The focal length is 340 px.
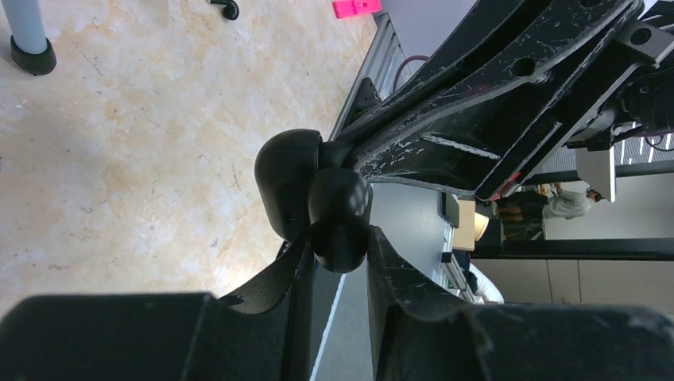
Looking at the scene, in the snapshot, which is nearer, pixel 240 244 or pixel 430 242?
pixel 240 244

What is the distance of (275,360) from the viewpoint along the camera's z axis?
0.184 ft

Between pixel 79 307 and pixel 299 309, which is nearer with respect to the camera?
pixel 79 307

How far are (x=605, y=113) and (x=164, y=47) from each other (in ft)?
1.080

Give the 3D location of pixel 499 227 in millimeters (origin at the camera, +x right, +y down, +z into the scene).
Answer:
(1902, 447, 4149)

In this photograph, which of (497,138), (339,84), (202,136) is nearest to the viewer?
(497,138)

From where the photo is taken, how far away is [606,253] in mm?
3728

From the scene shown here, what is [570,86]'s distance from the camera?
5.90 inches

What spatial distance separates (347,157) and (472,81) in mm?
58

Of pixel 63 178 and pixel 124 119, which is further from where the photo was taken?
pixel 124 119

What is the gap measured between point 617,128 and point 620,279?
4.549 metres

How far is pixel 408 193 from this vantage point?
722 millimetres

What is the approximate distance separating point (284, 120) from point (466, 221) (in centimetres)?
259.9

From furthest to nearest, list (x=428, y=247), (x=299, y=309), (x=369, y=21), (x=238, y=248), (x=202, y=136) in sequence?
(x=428, y=247) > (x=369, y=21) > (x=238, y=248) > (x=202, y=136) > (x=299, y=309)

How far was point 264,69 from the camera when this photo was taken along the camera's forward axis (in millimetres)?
389

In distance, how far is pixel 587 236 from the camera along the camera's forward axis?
402.3 centimetres

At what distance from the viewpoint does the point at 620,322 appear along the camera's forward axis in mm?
33

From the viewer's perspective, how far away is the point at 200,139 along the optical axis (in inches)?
12.18

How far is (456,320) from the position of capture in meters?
0.040

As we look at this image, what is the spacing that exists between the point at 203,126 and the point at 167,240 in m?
0.107

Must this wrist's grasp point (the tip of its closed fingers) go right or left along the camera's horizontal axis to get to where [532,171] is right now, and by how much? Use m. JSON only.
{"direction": "right", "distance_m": 0.095}

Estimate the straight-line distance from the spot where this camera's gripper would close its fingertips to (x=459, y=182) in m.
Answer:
0.070

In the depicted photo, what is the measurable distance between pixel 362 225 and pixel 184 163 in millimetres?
224

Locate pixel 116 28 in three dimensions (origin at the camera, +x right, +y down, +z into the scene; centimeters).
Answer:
(-17.0, -12.1, 25.4)

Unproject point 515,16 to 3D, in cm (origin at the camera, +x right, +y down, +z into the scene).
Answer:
(7.2, -7.2, 14.1)

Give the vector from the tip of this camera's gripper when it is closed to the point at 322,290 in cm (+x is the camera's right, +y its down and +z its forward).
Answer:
(-2.6, 10.8, 28.7)

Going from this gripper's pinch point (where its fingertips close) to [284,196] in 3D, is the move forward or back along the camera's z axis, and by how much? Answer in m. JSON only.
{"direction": "back", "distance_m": 0.020}
